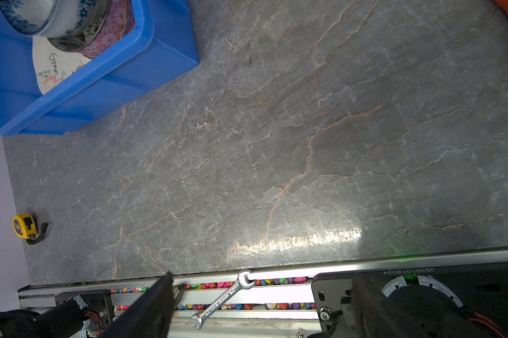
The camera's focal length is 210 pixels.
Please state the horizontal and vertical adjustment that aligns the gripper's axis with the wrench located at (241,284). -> left 2.6 cm and down 17.1 cm
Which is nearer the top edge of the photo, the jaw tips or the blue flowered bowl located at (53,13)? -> the blue flowered bowl located at (53,13)
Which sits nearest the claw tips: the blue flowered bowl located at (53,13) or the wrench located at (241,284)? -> the wrench
